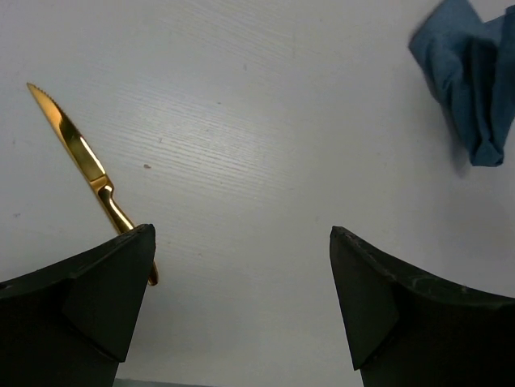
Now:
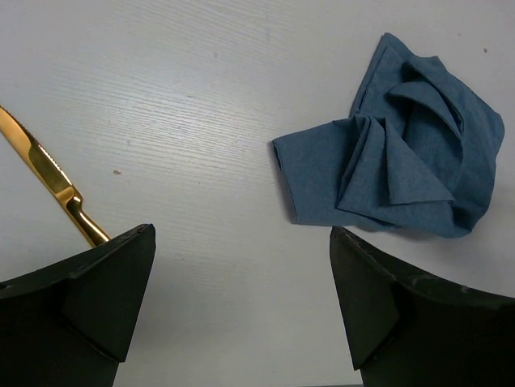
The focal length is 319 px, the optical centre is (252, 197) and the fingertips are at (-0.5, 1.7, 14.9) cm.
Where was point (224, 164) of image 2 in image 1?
[246, 167]
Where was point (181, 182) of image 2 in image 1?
[205, 180]
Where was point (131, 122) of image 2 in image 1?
[164, 121]
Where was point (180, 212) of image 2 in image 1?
[200, 209]
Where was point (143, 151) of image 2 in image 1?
[173, 149]
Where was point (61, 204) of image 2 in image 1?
[94, 191]
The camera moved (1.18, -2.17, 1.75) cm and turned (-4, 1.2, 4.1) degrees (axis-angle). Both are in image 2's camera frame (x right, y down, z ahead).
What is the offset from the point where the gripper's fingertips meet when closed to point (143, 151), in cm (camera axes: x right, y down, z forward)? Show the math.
Same point in image 1: (173, 149)
Lens distortion: small
Corrected for the turn = (173, 149) rotated by (4, -1.2, -4.1) degrees = (161, 132)
Parallax in y = 132 - 151 = -19 px
Pixels from centre = 132 - 197 = -65 px
Depth = (focal length · move down - pixels from centre · move ahead) / parallax = (319 · (-2.17) - (-65) · 1.75) / (-19) = (-692.23 - (-113.75)) / (-19) = -578.48 / (-19) = 30.4 cm
Right of the camera = (x - centre x) · depth / focal length = (143 - 252) · 30.4 / 319 = -10.4 cm
Down from the camera = (y - centre y) · depth / focal length = (151 - 197) · 30.4 / 319 = -4.4 cm
Offset = (right, down, depth) - fingertips = (-10.4, -4.4, 30.4) - (-0.5, 1.7, 14.9) = (-9.9, -6.1, 15.5) cm
If I closed now, would that point be between the fingertips? no
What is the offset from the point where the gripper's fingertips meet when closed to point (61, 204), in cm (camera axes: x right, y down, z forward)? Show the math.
Same point in image 1: (94, 191)
Lens distortion: small
Corrected for the turn = (94, 191) rotated by (4, -1.2, -4.1) degrees = (84, 180)
Parallax in y = 180 - 204 = -24 px
Pixels from centre = 180 - 197 = -17 px
Depth = (focal length · move down - pixels from centre · move ahead) / parallax = (319 · (-2.17) - (-17) · 1.75) / (-24) = (-692.23 - (-29.75)) / (-24) = -662.48 / (-24) = 27.6 cm
Right of the camera ≈ -16.7 cm
Down from the camera ≈ 0.6 cm
Offset = (right, down, depth) - fingertips = (-16.7, 0.6, 27.6) - (-0.5, 1.7, 14.9) = (-16.2, -1.1, 12.7) cm
If I closed now, would that point be between the fingertips? no
